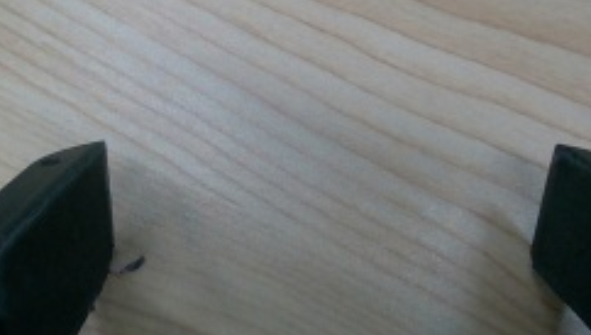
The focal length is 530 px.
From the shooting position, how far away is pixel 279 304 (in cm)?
9.9

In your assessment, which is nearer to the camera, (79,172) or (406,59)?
(79,172)

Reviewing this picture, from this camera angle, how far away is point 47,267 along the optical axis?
0.227 ft

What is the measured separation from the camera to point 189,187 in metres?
0.108

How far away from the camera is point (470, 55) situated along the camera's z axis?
126 millimetres

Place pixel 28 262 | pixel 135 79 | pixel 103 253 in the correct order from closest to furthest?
pixel 28 262 < pixel 103 253 < pixel 135 79

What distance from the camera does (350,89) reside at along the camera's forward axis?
0.395 ft

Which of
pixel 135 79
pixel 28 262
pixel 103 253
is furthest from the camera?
pixel 135 79

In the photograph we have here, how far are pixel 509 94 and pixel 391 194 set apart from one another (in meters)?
0.038

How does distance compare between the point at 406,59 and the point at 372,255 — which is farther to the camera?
the point at 406,59

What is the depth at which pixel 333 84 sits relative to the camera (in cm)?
12.1

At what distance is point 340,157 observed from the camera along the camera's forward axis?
113mm

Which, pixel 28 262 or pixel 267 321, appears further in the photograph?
pixel 267 321

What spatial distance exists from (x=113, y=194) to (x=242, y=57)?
0.043 metres

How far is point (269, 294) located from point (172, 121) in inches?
1.70

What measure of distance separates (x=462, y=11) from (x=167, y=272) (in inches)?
3.68

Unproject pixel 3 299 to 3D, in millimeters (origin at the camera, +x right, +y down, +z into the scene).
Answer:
(-34, 15, 60)

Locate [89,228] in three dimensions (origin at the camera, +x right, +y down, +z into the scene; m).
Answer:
(-0.032, 0.009, 0.081)

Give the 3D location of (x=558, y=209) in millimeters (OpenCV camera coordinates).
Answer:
(42, 7, 87)

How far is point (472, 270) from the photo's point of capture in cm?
10.4

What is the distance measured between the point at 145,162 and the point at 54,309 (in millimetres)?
44

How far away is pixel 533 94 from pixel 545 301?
1.84 inches

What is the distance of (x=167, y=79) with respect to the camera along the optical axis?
0.120 meters
